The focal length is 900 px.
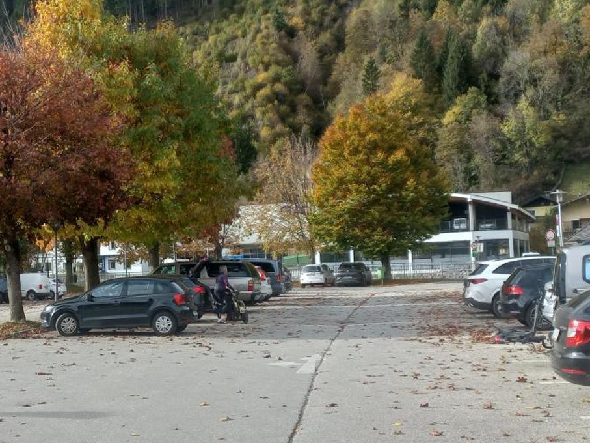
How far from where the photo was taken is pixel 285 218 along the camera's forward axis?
6827 cm

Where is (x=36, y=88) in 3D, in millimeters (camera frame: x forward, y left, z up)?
(24392, 7177, 3726)

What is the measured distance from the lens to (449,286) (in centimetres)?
5792

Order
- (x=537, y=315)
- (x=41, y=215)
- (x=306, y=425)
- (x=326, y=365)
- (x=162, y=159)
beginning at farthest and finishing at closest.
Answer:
(x=162, y=159) → (x=41, y=215) → (x=537, y=315) → (x=326, y=365) → (x=306, y=425)

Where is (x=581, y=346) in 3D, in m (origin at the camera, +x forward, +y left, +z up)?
(10.66, -3.18, -1.41)

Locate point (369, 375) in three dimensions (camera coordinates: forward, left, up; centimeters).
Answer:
(1455, -116, -244)

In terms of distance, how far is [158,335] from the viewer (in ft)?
75.0

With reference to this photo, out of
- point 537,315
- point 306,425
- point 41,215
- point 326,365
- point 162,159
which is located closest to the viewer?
point 306,425

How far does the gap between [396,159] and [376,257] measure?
7104 mm

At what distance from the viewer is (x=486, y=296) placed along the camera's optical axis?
1110 inches

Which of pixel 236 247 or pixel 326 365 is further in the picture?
pixel 236 247

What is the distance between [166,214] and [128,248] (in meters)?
17.2

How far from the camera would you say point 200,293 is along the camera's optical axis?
2565 cm

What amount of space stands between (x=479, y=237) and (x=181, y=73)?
1920 inches

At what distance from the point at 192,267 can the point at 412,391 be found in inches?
890

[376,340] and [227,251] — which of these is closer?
[376,340]

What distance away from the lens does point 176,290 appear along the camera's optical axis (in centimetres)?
2299

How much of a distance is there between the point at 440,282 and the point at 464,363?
5221cm

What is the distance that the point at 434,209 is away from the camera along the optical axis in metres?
63.3

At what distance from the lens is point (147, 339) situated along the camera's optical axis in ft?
71.7

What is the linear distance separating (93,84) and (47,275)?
31.1 metres

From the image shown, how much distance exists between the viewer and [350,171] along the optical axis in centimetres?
6091

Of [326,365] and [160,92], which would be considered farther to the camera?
[160,92]
